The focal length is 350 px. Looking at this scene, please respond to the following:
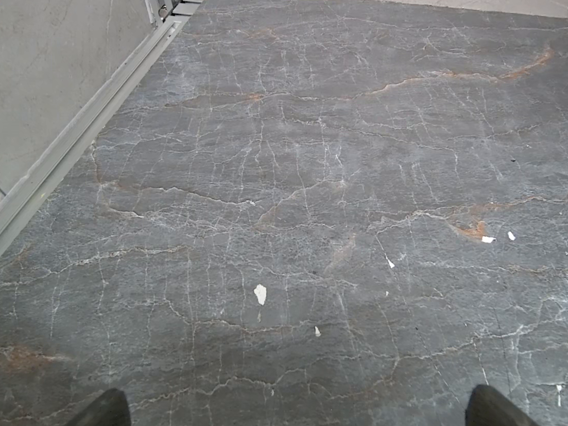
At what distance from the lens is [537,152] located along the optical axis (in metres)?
0.224

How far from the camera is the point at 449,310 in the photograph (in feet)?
0.546

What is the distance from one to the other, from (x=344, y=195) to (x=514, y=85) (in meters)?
0.178

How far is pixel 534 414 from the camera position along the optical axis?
0.138 m

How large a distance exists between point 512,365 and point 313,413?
0.301 ft

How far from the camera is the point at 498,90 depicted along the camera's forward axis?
26.4 centimetres

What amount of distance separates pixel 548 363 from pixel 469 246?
0.061m

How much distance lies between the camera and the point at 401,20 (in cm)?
33.5

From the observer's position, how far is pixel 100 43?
0.336 meters

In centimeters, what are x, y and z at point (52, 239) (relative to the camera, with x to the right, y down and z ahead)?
(-13.5, 1.5, 20.9)

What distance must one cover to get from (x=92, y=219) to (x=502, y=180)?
254mm

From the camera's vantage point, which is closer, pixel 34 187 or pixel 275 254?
pixel 275 254

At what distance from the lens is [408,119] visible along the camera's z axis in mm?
249

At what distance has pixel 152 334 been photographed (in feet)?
0.556

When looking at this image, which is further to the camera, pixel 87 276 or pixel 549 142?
pixel 549 142

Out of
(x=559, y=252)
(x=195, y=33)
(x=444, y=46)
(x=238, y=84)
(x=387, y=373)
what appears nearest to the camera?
(x=387, y=373)

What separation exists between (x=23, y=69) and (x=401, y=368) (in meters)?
0.320

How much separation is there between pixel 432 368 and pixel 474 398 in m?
0.066

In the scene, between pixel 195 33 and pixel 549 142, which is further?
pixel 195 33

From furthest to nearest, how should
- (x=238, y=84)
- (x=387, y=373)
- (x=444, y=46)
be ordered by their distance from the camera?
(x=444, y=46) > (x=238, y=84) > (x=387, y=373)

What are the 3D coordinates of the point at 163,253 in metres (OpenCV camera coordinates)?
(-0.067, 0.021, 0.196)

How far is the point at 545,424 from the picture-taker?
0.447 feet

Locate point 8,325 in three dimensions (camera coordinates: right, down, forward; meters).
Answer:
(-0.137, 0.053, 0.178)
